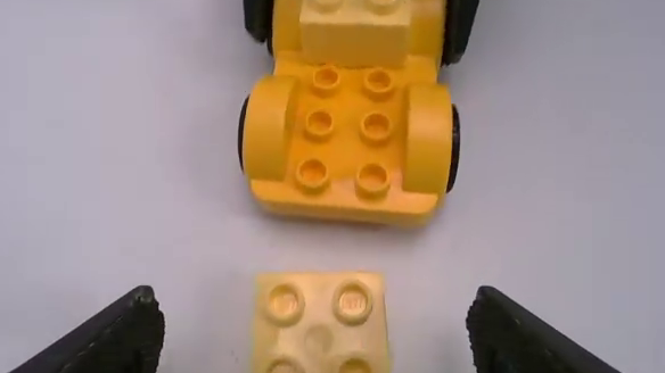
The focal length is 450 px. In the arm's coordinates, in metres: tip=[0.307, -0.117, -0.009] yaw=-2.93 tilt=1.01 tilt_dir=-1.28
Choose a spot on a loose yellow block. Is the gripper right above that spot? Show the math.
Loose yellow block: pixel (319, 341)
Going straight down, the gripper lands at: (319, 322)
Offset right in the image ≈ 0.000 m
Offset up in the image ≈ -0.005 m
Image right, in the arm's axes = (cos(yaw), sin(yaw)) = (cos(-2.93), sin(-2.93)) = (-0.978, -0.210)
Image up, in the arm's axes = (-sin(yaw), cos(yaw)) = (0.210, -0.978)
Move = offset right × image right + offset up × image up = 0.000 × (-0.978, -0.210) + (-0.005) × (0.210, -0.978) = (-0.001, 0.005) m
Goal = tip + move = (0.307, -0.117) + (-0.001, 0.005) = (0.306, -0.112) m
Length of the move = √((-0.001)² + 0.005²) = 0.005 m
Lined up (within 0.02 m)? 0.005 < 0.02, so yes
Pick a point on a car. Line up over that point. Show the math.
Car: pixel (346, 199)
Going straight down, the gripper lands at: (319, 322)
Offset right in the image ≈ 0.008 m
Offset up in the image ≈ 0.031 m
Image right, in the arm's axes = (cos(yaw), sin(yaw)) = (cos(-2.93), sin(-2.93)) = (-0.978, -0.210)
Image up, in the arm's axes = (-sin(yaw), cos(yaw)) = (0.210, -0.978)
Move = offset right × image right + offset up × image up = 0.008 × (-0.978, -0.210) + 0.031 × (0.210, -0.978) = (-0.001, -0.032) m
Goal = tip + move = (0.307, -0.117) + (-0.001, -0.032) = (0.306, -0.149) m
Length of the move = √((-0.001)² + (-0.032)²) = 0.032 m
Lined up to begin with (within 0.02 m)? 0.032 ≥ 0.02, so no
